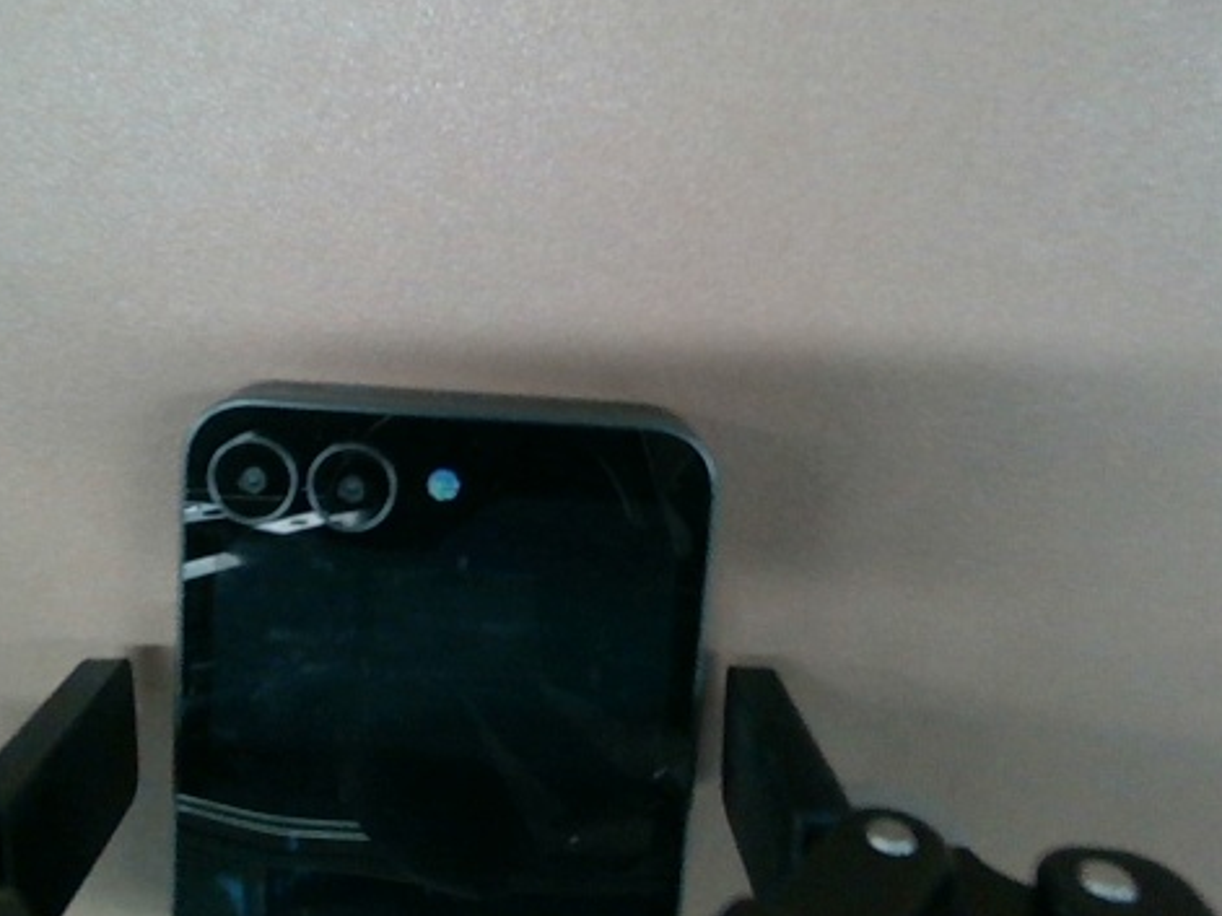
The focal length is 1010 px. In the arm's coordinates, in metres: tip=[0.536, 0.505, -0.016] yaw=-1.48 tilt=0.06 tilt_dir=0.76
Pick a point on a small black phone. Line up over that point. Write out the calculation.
Small black phone: at (439, 657)
Where the gripper would land: (438, 691)
Gap right in the image ≈ 0.004 m
Gap up in the image ≈ 0.017 m
Image right, in the arm's axes = (cos(yaw), sin(yaw)) = (cos(-1.48), sin(-1.48)) = (0.091, -0.996)
Image up, in the arm's axes = (-sin(yaw), cos(yaw)) = (0.996, 0.091)
Move = gap right × image right + gap up × image up = 0.004 × (0.091, -0.996) + 0.017 × (0.996, 0.091) = (0.017, -0.002) m
Target = tip + move = (0.536, 0.505) + (0.017, -0.002) = (0.553, 0.503) m
Length of the move = √(0.017² + (-0.002)²) = 0.017 m
Lined up before the move (within 0.02 m)? 0.017 < 0.02, so yes
